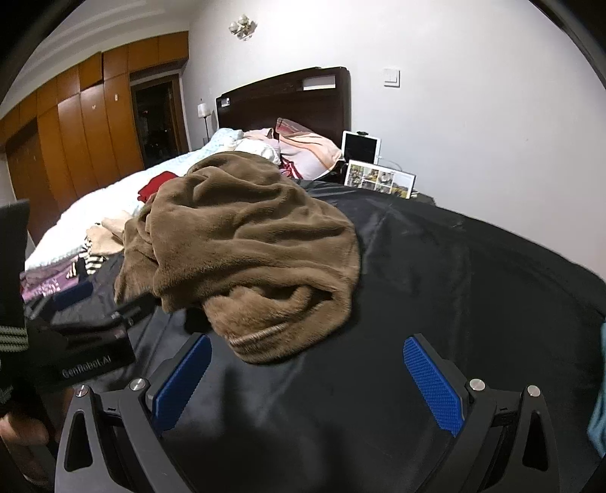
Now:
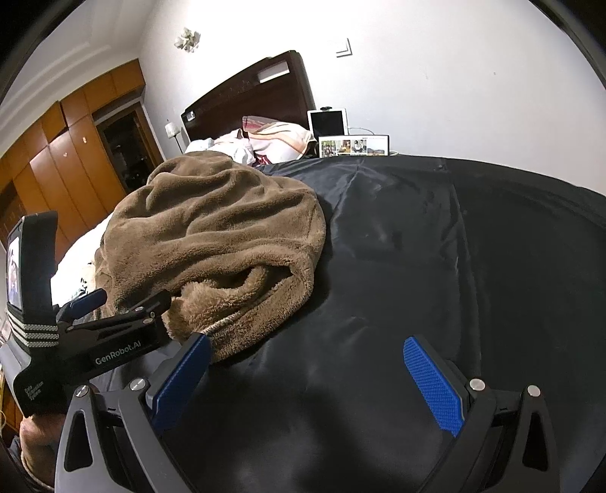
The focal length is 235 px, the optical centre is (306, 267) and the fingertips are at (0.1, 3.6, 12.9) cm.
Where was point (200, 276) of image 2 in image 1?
[250, 282]
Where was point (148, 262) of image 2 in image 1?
[201, 258]
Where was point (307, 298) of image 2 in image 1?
[344, 322]
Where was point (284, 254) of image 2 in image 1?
[330, 282]
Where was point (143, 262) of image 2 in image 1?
[196, 256]
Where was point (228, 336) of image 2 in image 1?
[276, 343]
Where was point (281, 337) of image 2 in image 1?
[317, 350]
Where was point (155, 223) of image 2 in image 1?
[207, 219]
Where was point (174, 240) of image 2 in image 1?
[225, 241]
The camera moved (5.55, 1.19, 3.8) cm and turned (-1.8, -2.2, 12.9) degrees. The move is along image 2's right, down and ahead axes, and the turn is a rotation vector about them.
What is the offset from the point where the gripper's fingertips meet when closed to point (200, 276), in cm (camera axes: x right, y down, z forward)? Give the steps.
Match in image 1: (250, 282)
Lens distortion: too large to triangulate
Depth ≈ 20.5 cm
Right of the camera ≈ -10.0 cm
Down from the camera ≈ 0.9 cm
From the fingertips = (right, down, depth) - fingertips = (-10.0, 0.9, 20.5) - (0.1, 3.6, 12.9) = (-10.1, -2.7, 7.6) cm
Between the fingers? no
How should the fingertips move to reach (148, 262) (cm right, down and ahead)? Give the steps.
Match in image 1: (201, 258)
Lens distortion: too large to triangulate
Depth ≈ 19.5 cm
Right of the camera ≈ -15.8 cm
Down from the camera ≈ -0.4 cm
From the fingertips = (right, down, depth) - fingertips = (-15.8, -0.4, 19.5) - (0.1, 3.6, 12.9) = (-15.9, -4.0, 6.6) cm
Between the fingers? no
